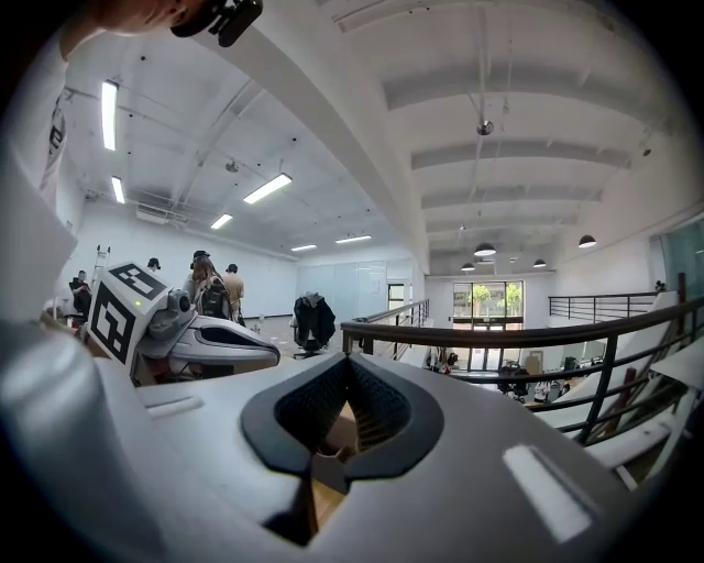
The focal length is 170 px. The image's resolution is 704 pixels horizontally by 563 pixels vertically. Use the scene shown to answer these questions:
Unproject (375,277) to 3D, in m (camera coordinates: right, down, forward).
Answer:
(0.705, -0.013, 5.145)

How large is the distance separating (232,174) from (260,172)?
0.608 meters

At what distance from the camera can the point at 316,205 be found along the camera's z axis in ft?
13.586

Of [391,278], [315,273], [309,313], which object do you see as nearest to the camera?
[309,313]

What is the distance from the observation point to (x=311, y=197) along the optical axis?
3.758 metres

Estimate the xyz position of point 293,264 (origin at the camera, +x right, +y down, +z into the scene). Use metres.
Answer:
(-2.342, -0.533, 6.271)

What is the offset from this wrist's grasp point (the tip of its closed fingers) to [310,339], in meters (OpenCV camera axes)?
(-0.564, 0.775, 2.026)

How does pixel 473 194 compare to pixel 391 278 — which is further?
pixel 391 278

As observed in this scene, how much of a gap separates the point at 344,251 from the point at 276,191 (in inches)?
110.59

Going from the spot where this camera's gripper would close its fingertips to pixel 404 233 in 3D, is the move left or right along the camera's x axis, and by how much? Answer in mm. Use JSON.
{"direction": "right", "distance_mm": 795}

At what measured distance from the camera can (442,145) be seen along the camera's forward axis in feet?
6.729

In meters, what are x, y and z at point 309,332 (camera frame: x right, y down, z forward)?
(-0.575, 0.725, 2.106)

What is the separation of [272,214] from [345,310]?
147.16 inches

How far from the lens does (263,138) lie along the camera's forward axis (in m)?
1.906

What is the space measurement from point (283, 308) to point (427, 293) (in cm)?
538.6

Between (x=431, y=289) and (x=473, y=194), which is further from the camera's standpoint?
(x=431, y=289)

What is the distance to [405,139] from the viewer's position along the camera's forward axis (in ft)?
6.729

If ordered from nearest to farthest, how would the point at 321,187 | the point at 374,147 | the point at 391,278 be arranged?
1. the point at 374,147
2. the point at 321,187
3. the point at 391,278

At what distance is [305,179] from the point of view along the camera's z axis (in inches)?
121.56

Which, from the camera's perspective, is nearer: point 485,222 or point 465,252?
point 485,222

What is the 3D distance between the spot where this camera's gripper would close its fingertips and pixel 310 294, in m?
1.982

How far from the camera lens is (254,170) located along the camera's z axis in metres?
2.621

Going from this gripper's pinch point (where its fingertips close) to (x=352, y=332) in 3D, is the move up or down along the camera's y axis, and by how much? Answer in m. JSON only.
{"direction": "down", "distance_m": 0.247}

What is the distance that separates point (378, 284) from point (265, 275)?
389.9 cm

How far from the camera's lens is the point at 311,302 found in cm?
198.9

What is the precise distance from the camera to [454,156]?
7.043ft

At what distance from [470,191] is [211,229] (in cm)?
691.5
